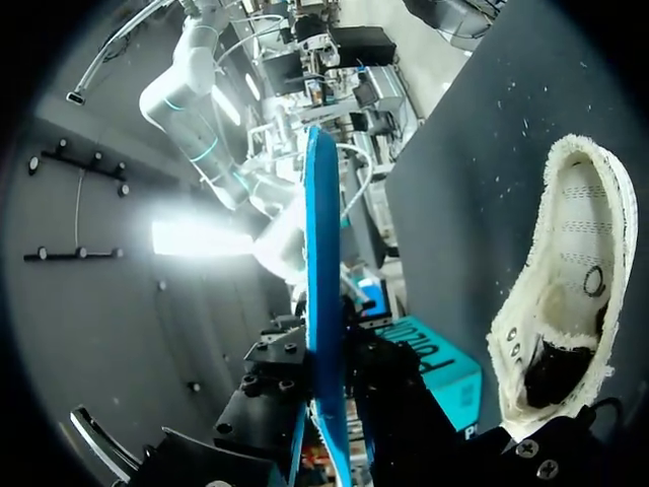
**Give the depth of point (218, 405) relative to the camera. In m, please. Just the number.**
2.35

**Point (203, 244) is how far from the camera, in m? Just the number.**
2.21

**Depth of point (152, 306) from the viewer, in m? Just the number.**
1.85

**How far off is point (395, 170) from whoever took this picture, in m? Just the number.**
0.51

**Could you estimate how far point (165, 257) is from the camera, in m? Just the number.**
2.23

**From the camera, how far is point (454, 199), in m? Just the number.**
0.28

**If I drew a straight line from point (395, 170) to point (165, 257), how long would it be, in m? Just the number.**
2.93

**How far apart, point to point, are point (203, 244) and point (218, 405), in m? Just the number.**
2.51

